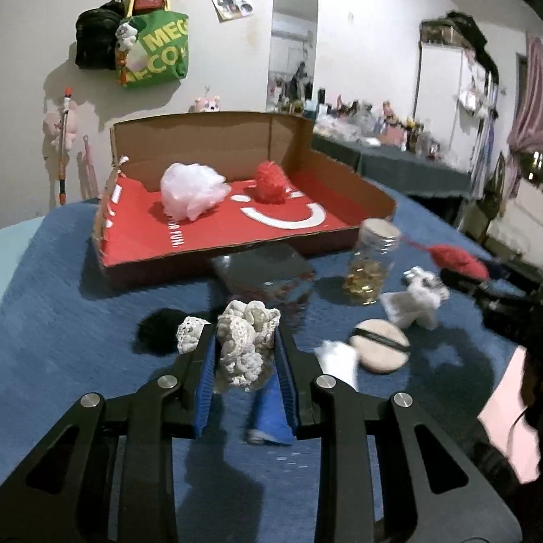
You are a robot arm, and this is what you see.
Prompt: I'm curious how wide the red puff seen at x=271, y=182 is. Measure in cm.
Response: ~5.7cm

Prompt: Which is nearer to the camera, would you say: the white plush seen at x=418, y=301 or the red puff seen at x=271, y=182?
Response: The white plush

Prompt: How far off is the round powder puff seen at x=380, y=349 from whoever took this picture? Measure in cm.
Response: ~18.2cm

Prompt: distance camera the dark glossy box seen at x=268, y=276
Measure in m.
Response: ~0.166m

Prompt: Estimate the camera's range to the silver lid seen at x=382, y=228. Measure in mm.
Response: ~210mm

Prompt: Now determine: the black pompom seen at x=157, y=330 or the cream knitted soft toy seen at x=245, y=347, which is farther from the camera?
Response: The black pompom

